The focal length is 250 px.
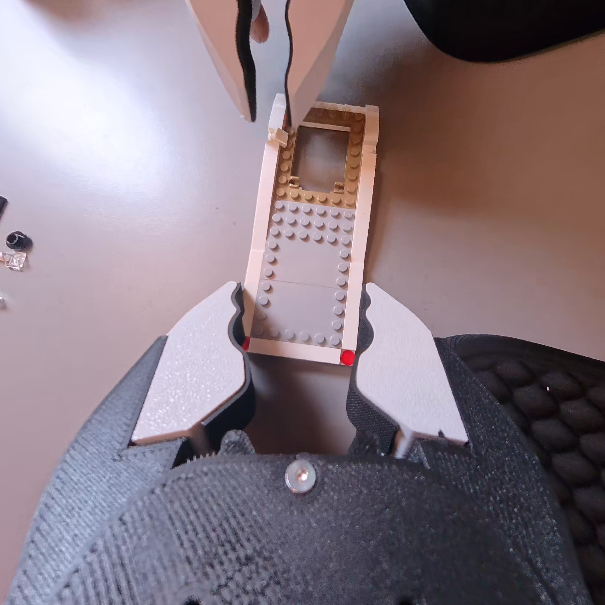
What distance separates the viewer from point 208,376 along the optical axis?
75mm

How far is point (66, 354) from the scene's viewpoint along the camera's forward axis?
138mm

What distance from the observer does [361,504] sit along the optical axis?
1.81 inches

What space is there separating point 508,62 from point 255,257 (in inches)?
8.62

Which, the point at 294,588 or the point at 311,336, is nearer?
the point at 294,588

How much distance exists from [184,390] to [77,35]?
25.9 cm

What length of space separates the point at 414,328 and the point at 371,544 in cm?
6.8

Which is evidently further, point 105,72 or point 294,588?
point 105,72

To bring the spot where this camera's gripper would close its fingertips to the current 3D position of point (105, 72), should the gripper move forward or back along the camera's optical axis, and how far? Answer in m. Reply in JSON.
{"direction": "forward", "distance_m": 0.024}

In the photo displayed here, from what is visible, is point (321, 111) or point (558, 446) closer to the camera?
point (558, 446)

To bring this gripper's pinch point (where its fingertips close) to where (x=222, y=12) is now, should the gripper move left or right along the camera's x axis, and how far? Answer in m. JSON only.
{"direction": "left", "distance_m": 0.032}

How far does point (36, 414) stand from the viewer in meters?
0.13

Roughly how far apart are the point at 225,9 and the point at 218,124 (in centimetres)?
6.4

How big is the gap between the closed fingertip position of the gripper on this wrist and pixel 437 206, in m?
0.10

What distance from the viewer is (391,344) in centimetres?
8.8

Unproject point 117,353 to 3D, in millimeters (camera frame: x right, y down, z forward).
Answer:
(-101, 28, 138)

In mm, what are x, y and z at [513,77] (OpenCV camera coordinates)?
(142, -152, 171)

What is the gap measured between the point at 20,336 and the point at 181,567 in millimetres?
170

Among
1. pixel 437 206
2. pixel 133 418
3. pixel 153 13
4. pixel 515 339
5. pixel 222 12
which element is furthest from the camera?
pixel 153 13

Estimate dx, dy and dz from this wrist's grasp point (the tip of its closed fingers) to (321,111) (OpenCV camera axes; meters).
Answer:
(0.012, -0.110, 0.014)

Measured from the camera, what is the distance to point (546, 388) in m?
0.12

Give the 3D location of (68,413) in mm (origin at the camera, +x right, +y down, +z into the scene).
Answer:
(-122, 58, 132)

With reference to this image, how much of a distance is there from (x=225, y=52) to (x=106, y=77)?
0.377ft

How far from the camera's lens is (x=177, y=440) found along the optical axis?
2.37 inches

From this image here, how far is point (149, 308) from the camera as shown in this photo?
143 mm

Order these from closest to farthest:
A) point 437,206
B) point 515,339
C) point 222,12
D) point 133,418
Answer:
point 133,418, point 222,12, point 515,339, point 437,206

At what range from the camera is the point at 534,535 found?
0.150 ft
